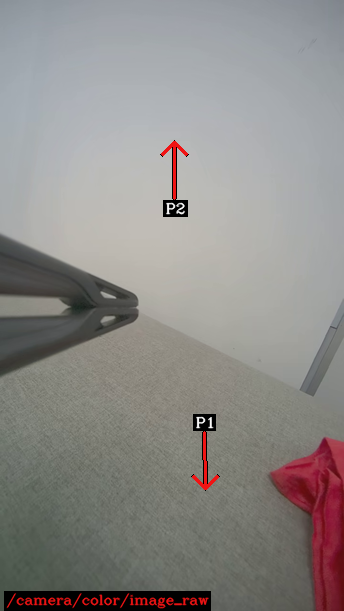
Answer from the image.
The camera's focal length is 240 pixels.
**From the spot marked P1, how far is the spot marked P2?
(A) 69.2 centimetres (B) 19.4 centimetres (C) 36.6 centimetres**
A

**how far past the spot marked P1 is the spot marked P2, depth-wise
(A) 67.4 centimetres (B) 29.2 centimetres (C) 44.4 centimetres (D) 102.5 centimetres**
C

